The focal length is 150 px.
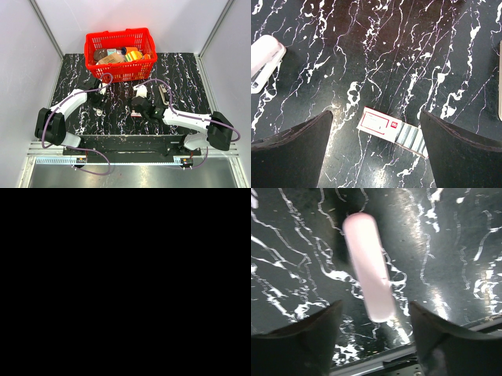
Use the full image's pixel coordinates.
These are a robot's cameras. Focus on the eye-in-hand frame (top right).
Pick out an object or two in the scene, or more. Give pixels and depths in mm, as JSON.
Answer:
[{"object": "red-and-white staple box", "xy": [377, 121], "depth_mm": 259}]

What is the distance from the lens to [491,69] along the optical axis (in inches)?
10.79

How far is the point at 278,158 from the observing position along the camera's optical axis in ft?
0.212

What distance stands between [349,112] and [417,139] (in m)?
0.125

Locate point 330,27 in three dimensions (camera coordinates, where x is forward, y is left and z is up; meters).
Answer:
(0.298, 0.092, 0.133)

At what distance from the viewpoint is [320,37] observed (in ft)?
0.971

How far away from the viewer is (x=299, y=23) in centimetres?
30.2

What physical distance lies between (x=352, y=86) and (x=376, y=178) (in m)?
0.163

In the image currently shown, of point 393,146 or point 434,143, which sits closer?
point 434,143

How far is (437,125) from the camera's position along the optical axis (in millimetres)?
102

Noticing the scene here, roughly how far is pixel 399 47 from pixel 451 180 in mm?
245

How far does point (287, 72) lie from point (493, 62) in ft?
1.253

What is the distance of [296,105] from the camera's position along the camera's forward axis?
0.280m

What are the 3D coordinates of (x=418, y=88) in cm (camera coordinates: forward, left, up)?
(27.5, -7.3, 1.2)

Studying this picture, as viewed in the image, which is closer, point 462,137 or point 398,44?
point 462,137

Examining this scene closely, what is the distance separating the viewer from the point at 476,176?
0.213 ft

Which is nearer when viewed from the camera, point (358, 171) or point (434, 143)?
point (434, 143)

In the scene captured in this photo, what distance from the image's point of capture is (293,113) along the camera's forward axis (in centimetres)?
27.9
